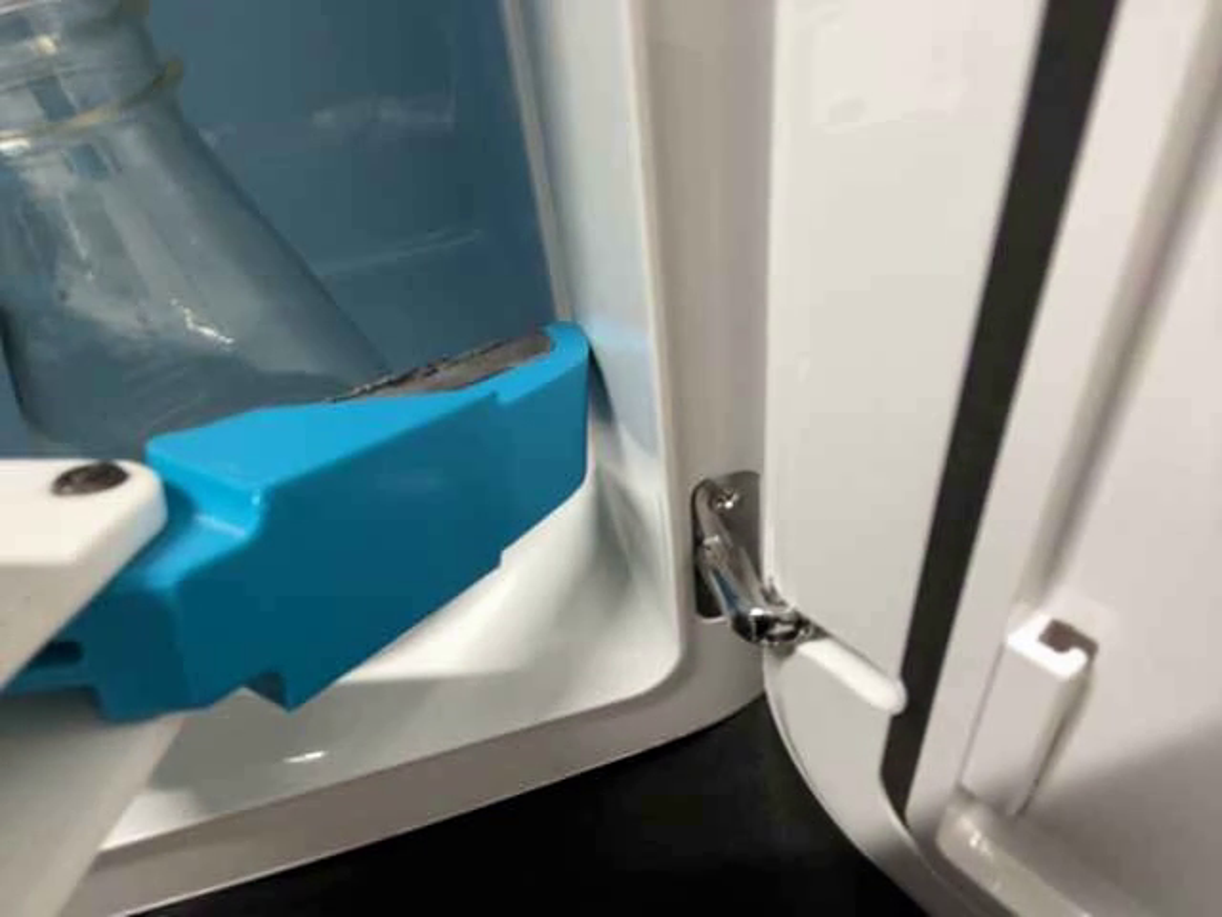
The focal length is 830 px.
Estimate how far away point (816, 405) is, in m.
0.11
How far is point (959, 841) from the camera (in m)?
0.13
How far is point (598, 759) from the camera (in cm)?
17.9
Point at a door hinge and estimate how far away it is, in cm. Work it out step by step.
Pixel: (732, 593)
Edge pixels: (702, 480), (770, 647)
Size in the image = √((770 - 702)² + (647 - 480)²) = 180 px
True size ≈ 3.0 cm
Depth = focal length · true size / size in the image = 830 · 3.0 / 180 = 13.8 cm
